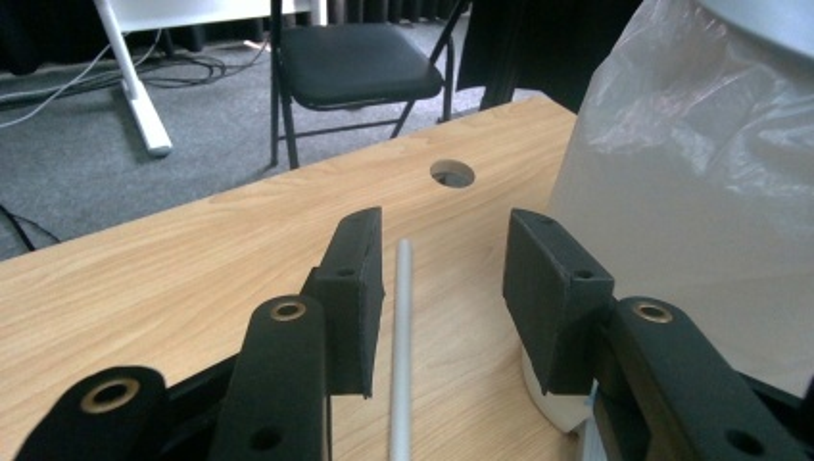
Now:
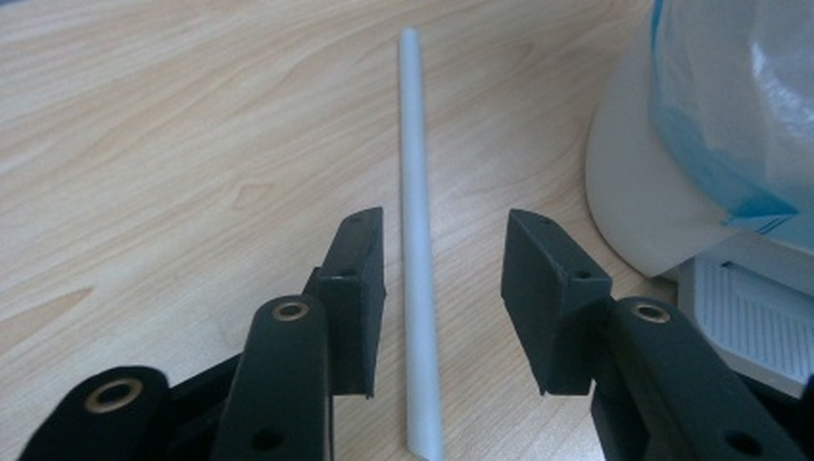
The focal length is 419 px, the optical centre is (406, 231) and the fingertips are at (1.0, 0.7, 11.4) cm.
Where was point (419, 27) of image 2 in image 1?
[412, 235]
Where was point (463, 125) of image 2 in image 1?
[439, 311]
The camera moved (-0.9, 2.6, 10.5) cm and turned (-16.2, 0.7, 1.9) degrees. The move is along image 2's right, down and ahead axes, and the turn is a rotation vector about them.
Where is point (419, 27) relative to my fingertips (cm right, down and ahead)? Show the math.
In image 1: (412, 235)
Lens distortion: small
Without the rotation = (412, 235) rotated by (16.2, -0.7, -1.9) degrees = (405, 113)
Shift in y = 113 - 27 = 86 px
Pixels from centre = 113 - 231 = -118 px
Depth = (focal length · move down - pixels from centre · move ahead) / shift = (419 · 2.6 - (-118) · 10.5) / 86 = (1089.4 - (-1239)) / 86 = 2328.4 / 86 = 27.1 cm
Right of the camera = (x - centre x) · depth / focal length = (419 - 406) · 27.1 / 419 = 0.8 cm
Down from the camera = (y - centre y) · depth / focal length = (27 - 231) · 27.1 / 419 = -13.2 cm
From the fingertips = (right, down, depth) - fingertips = (0.8, -13.2, 27.1) - (1.0, 0.7, 11.4) = (-0.2, -13.9, 15.7) cm
If I closed now, would that point be between the fingertips? no
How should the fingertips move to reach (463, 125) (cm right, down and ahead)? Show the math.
In image 1: (439, 311)
Lens distortion: small
Without the rotation = (439, 311) rotated by (16.2, -0.7, -1.9) degrees = (434, 190)
Shift in y = 190 - 125 = 65 px
Pixels from centre = 190 - 231 = -41 px
Depth = (focal length · move down - pixels from centre · move ahead) / shift = (419 · 2.6 - (-41) · 10.5) / 65 = (1089.4 - (-430.5)) / 65 = 1519.9 / 65 = 23.4 cm
Right of the camera = (x - centre x) · depth / focal length = (463 - 406) · 23.4 / 419 = 3.2 cm
Down from the camera = (y - centre y) · depth / focal length = (125 - 231) · 23.4 / 419 = -5.9 cm
From the fingertips = (right, down, depth) - fingertips = (3.2, -5.9, 23.4) - (1.0, 0.7, 11.4) = (2.2, -6.6, 12.0) cm
If I closed now, would that point be between the fingertips? no
